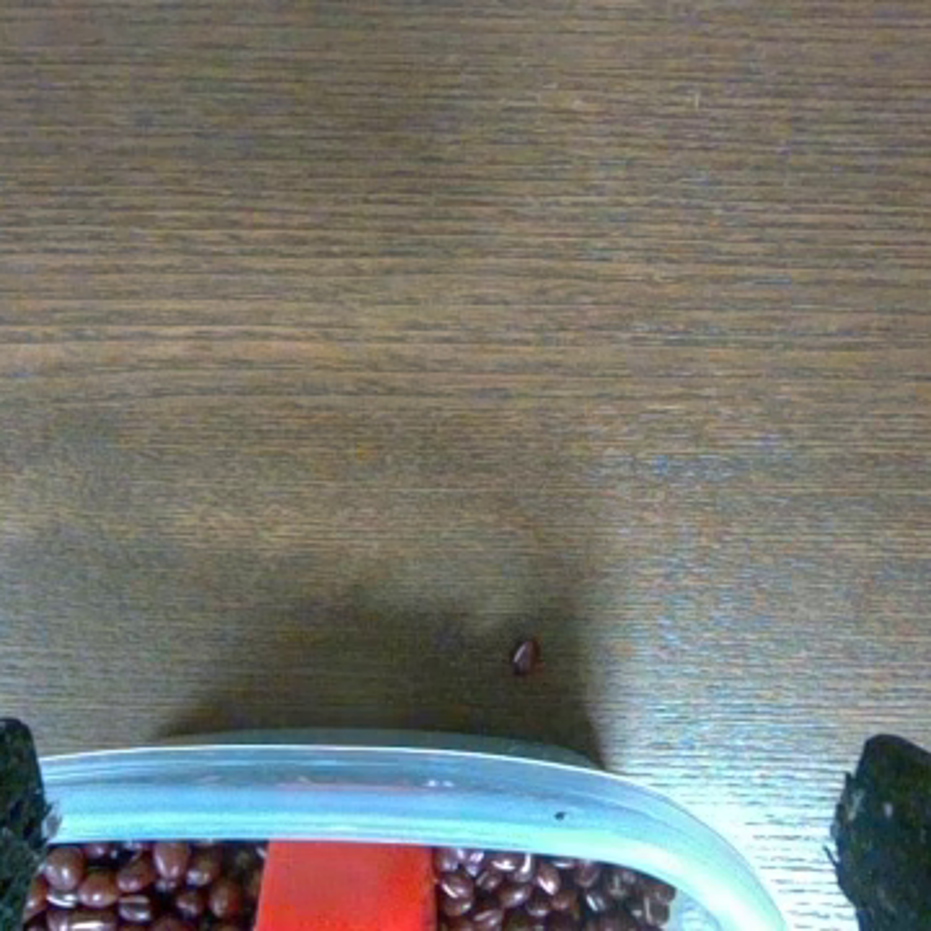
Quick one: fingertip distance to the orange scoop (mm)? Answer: Approximately 70 mm
